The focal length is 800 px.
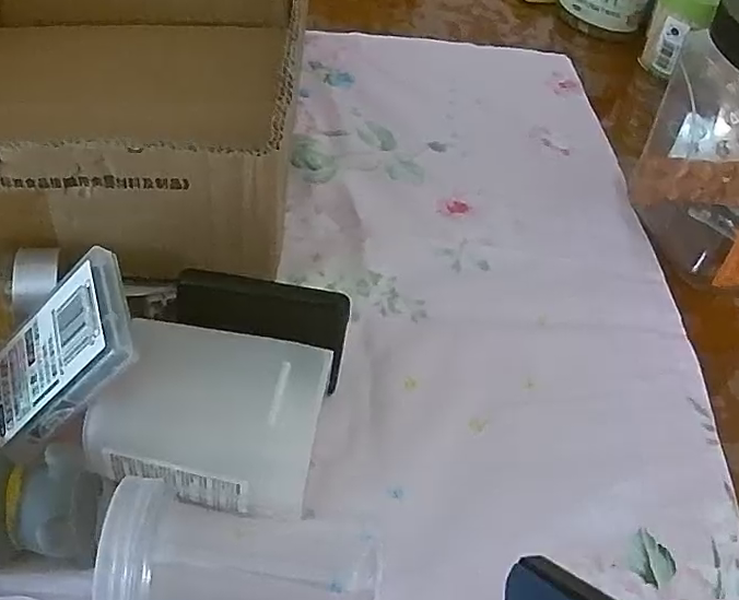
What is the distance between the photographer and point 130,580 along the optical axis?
227 mm

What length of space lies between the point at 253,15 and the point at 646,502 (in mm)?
385

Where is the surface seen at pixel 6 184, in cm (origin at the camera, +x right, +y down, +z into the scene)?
(-15.0, -5.1, 31.3)

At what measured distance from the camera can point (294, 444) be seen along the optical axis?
0.282 metres

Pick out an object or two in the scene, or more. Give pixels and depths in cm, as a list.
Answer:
- pink floral cloth (493,298): 39.2 cm

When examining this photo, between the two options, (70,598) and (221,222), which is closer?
(70,598)

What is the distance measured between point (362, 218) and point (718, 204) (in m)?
0.189

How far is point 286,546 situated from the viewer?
28.9 centimetres

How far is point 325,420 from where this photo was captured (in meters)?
0.331

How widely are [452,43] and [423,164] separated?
0.158 m

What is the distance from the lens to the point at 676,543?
0.314 meters

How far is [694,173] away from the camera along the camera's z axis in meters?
0.408

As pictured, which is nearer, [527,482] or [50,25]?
[527,482]

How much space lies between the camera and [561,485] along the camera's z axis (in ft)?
1.068

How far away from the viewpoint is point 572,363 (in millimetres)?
372

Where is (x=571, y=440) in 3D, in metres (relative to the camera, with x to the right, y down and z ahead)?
(0.088, 0.059, 0.341)

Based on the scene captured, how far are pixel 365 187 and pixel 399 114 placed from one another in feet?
0.259

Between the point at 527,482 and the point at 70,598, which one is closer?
the point at 70,598
